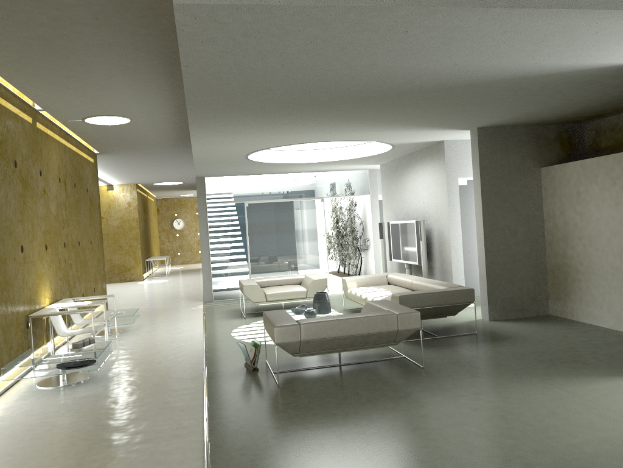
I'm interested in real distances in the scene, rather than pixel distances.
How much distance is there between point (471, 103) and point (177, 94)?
367 cm

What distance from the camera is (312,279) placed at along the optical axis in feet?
30.9

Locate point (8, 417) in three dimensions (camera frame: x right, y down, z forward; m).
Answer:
(-2.67, 1.61, 4.74)

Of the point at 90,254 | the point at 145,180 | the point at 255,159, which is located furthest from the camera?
the point at 145,180

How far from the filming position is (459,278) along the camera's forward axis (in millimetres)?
8584

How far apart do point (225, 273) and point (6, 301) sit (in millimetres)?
6182

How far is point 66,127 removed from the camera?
850 centimetres

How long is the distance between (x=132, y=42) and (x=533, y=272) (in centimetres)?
598

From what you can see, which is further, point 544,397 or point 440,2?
point 544,397

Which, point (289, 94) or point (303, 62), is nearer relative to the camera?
point (303, 62)

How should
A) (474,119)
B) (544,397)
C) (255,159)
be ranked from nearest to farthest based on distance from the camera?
(544,397) < (474,119) < (255,159)

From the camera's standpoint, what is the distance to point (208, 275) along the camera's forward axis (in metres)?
11.7

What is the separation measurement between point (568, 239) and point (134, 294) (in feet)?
35.3

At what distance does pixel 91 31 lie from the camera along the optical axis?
4.68 m

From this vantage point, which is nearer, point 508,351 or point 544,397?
point 544,397

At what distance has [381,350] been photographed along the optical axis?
628 cm

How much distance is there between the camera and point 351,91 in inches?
195

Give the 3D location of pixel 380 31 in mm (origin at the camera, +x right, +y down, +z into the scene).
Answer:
(439, -1286, 3430)

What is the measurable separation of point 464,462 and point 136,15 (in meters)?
4.11

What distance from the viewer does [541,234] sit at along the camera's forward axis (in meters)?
7.71

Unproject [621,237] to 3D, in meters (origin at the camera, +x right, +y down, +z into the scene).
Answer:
(3.62, 0.04, 6.30)

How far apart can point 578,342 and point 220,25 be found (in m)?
5.15

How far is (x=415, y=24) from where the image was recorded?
3352 mm
